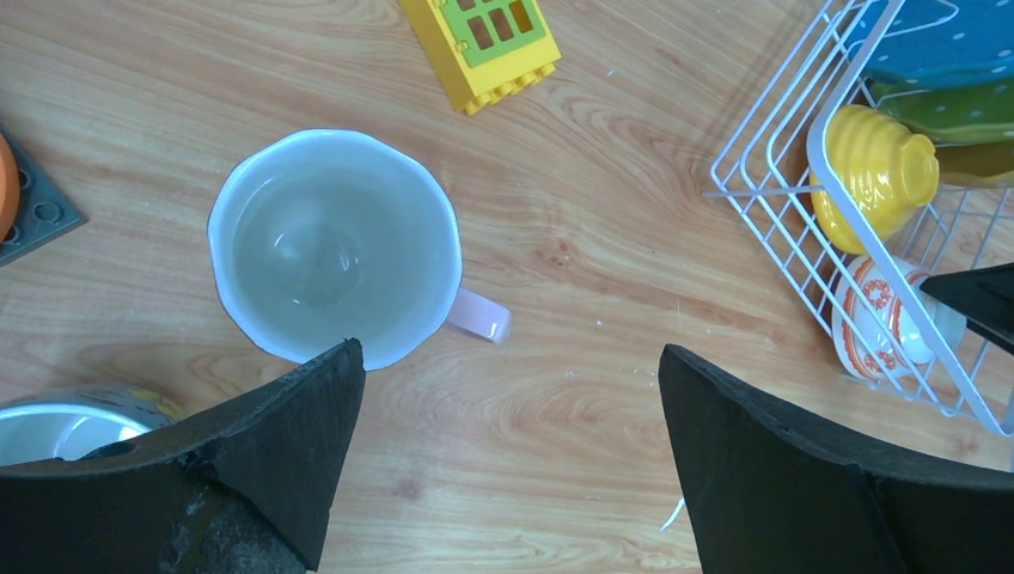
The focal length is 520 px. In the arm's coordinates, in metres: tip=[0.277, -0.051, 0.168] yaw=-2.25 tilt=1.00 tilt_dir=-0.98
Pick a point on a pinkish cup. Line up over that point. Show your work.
Pinkish cup: pixel (336, 242)
Going straight down, the gripper lands at: (390, 332)
Offset right in the image ≈ -0.032 m
Offset up in the image ≈ 0.047 m
Image right, in the arm's axes = (cos(yaw), sin(yaw)) = (cos(-2.25), sin(-2.25)) = (-0.628, -0.778)
Image up, in the arm's axes = (-sin(yaw), cos(yaw)) = (0.778, -0.628)
Move = offset right · image right + offset up · image up = -0.032 · (-0.628, -0.778) + 0.047 · (0.778, -0.628) = (0.057, -0.005) m
Target = tip + move = (0.277, -0.051) + (0.057, -0.005) = (0.334, -0.056) m
Distance to move = √(0.057² + (-0.005)²) = 0.057 m
Lined up before moving (within 0.02 m)? 0.057 ≥ 0.02, so no
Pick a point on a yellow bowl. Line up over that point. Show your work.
Yellow bowl: pixel (885, 166)
Going straight down, the gripper lands at: (390, 332)
Offset right in the image ≈ 0.354 m
Offset up in the image ≈ 0.129 m
Image right, in the arm's axes = (cos(yaw), sin(yaw)) = (cos(-2.25), sin(-2.25)) = (-0.628, -0.778)
Image up, in the arm's axes = (-sin(yaw), cos(yaw)) = (0.778, -0.628)
Move = offset right · image right + offset up · image up = 0.354 · (-0.628, -0.778) + 0.129 · (0.778, -0.628) = (-0.122, -0.356) m
Target = tip + move = (0.277, -0.051) + (-0.122, -0.356) = (0.155, -0.407) m
Distance to move = √((-0.122)² + (-0.356)²) = 0.376 m
Lined up before moving (within 0.02 m)? 0.376 ≥ 0.02, so no
